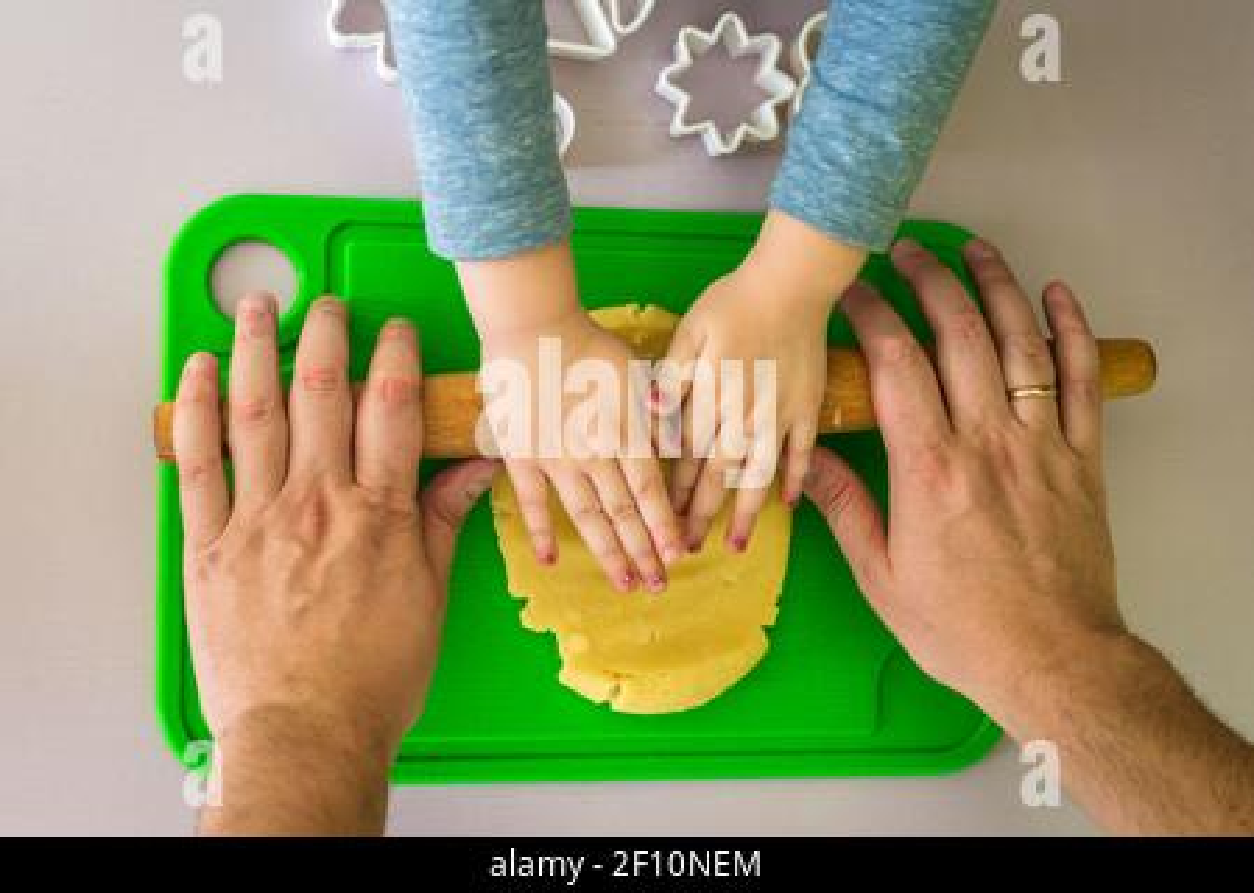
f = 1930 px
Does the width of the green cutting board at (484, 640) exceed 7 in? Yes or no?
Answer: yes
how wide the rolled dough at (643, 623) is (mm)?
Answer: I'd estimate 123 mm.
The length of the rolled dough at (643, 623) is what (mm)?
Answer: It's about 184 mm long.
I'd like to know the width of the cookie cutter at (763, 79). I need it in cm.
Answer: Close to 6.3 cm.
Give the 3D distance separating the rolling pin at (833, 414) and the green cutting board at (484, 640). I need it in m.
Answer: My estimate is 0.187 m.
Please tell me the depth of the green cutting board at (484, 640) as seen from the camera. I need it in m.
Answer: I'd estimate 0.872 m.
